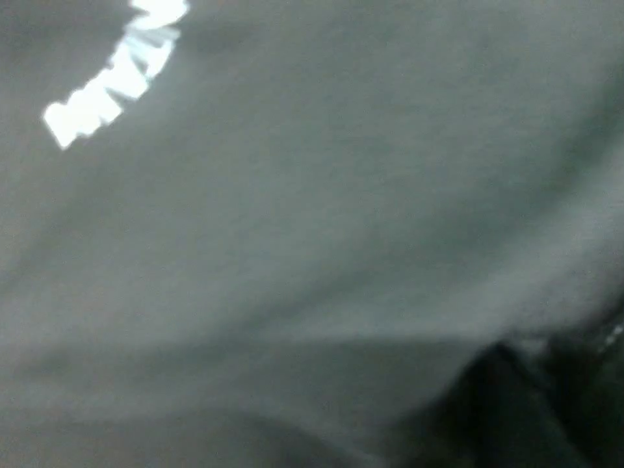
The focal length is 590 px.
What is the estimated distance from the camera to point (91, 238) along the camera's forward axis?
13.9 cm

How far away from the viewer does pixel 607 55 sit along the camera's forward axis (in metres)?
0.120

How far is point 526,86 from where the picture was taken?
125 mm

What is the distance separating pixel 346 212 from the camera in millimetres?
130
